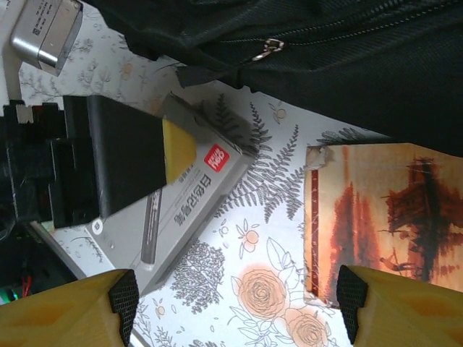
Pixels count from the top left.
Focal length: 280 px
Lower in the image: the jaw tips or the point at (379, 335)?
the point at (379, 335)
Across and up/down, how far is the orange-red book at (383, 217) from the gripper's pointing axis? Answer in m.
0.089 m right; 0.023 m down
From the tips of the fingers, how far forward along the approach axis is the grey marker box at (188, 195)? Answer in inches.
4.5 in
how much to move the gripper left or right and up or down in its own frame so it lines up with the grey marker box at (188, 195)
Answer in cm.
3.4 cm left; 3.2 cm down
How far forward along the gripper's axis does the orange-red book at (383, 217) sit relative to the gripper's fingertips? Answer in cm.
7.1 cm
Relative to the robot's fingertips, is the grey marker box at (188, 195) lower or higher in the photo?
higher
